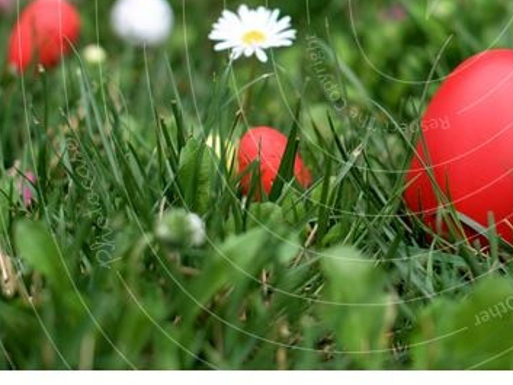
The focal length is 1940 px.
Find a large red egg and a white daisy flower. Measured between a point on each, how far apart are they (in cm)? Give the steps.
Large red egg: at (494, 147), depth: about 55.2 cm
White daisy flower: at (252, 32), depth: about 61.5 cm
Offset in the image plane: about 8.2 cm
Depth offset = 61.5 - 55.2 = 6.3 cm
Straight-line distance = sqrt(offset in the image plane^2 + depth offset^2) = sqrt(8.2^2 + 6.3^2) = 10.3 cm
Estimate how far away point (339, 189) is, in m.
0.569
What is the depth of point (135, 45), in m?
0.683
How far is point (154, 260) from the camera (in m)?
0.540
